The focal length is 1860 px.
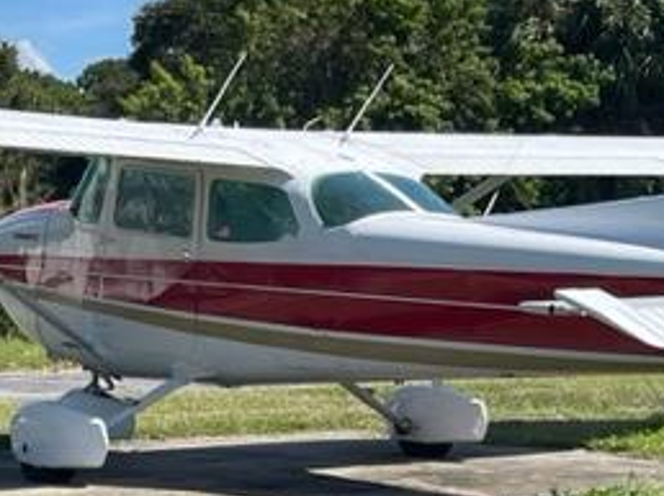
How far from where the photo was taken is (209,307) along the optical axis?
482 inches

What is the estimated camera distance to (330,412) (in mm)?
16183

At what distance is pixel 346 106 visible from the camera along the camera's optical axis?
34700mm

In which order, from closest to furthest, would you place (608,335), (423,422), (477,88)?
(608,335)
(423,422)
(477,88)

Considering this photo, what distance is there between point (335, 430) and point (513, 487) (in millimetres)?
3404

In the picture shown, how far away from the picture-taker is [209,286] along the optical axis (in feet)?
40.1

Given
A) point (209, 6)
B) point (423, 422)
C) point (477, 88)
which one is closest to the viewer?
point (423, 422)

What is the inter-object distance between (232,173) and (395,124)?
845 inches

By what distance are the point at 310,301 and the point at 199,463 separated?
1.89 m

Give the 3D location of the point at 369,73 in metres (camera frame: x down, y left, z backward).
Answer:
(-3.33, -0.71, -35.36)

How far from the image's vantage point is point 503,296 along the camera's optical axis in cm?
1080

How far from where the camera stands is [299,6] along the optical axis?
36711 millimetres

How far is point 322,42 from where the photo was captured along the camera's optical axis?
3576cm

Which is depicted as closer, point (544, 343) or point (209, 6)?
point (544, 343)

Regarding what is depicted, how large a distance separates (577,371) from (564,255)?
0.71m

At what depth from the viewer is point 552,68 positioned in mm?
34404

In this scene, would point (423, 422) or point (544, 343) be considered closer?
point (544, 343)

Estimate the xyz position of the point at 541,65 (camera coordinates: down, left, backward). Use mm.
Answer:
(-3366, -3861, -34336)

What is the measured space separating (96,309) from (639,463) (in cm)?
387

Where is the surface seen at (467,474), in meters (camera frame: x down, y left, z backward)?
(1.51, -0.90, -12.49)

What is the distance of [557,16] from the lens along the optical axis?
119ft

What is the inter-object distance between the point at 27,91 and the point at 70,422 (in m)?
49.7
